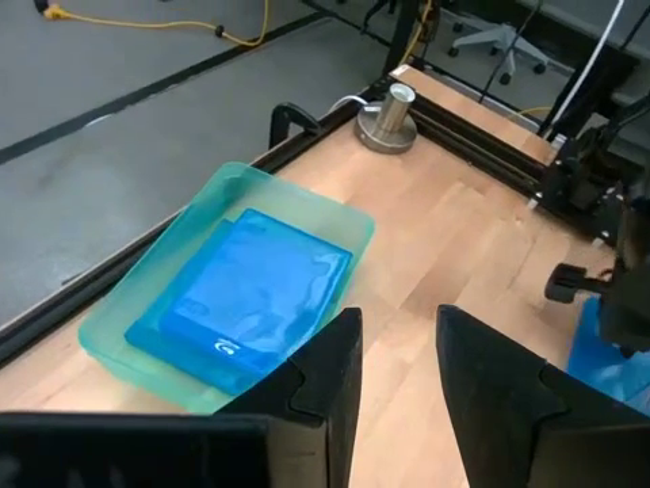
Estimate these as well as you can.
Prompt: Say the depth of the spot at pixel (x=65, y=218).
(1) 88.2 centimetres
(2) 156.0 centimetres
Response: 2

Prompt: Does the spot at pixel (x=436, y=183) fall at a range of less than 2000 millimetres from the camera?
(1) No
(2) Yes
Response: 2

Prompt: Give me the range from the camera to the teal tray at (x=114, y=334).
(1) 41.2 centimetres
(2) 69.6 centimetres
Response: 1

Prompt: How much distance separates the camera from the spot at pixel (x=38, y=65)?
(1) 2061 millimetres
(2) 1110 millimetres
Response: 1

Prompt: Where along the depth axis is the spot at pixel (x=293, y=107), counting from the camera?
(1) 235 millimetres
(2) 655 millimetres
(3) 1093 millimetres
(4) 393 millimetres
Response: 2

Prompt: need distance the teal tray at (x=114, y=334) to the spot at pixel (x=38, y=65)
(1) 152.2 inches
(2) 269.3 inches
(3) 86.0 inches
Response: 3

